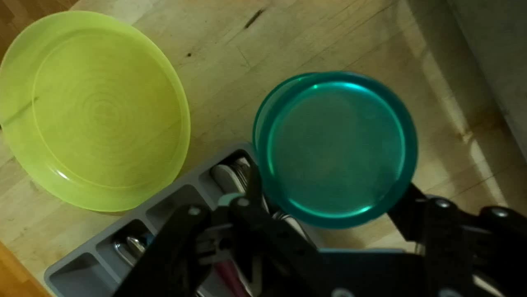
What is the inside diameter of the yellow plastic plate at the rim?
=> 6.9 in
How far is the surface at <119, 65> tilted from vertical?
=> 89°
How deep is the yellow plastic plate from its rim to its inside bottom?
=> 0.7 in
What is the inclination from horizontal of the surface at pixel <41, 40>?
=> 48°
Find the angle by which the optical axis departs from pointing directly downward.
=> 16°
